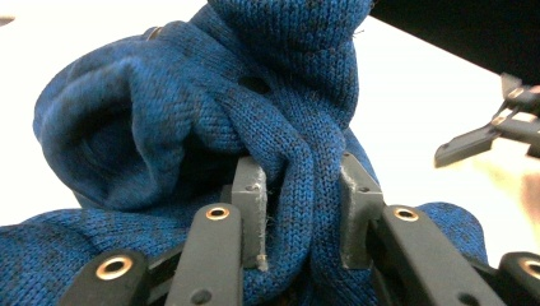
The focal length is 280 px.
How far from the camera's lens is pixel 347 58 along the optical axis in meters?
0.084

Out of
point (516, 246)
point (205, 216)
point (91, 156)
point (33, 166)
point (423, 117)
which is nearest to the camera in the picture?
point (205, 216)

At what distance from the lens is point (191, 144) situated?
89mm

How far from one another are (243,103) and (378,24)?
306mm

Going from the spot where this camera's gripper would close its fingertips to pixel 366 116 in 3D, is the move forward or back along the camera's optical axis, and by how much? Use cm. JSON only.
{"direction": "forward", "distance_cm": 12.5}

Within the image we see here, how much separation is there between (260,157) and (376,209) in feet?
0.121

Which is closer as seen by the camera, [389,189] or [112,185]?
[112,185]

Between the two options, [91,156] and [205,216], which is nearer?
[205,216]

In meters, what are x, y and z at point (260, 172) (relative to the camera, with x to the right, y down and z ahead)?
(-0.003, 0.006, 0.085)

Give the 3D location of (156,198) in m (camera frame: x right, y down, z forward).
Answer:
(-0.040, 0.016, 0.096)

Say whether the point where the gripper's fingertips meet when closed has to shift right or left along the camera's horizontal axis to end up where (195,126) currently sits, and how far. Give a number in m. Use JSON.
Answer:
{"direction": "left", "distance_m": 0.032}

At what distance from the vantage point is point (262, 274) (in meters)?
0.080

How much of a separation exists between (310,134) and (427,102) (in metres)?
0.229

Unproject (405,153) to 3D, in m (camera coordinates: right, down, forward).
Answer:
(0.111, 0.000, 0.225)

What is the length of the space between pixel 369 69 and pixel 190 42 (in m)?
0.226

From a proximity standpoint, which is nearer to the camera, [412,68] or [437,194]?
[437,194]

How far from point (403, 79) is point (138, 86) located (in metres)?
0.268

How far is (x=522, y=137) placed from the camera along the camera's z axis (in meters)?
0.184

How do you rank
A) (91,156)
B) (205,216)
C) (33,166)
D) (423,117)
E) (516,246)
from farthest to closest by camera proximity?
(423,117)
(516,246)
(33,166)
(91,156)
(205,216)

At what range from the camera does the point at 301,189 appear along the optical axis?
0.271 feet

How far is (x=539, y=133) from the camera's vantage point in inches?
6.98

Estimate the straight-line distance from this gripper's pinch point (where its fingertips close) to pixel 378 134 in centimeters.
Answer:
14.5

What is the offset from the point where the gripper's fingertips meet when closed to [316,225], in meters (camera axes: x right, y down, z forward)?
(0.005, 0.014, -0.029)

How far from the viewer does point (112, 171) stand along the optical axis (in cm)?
9.8

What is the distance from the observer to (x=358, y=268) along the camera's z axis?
81 mm

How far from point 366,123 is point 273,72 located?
0.164 meters

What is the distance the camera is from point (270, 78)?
9.2cm
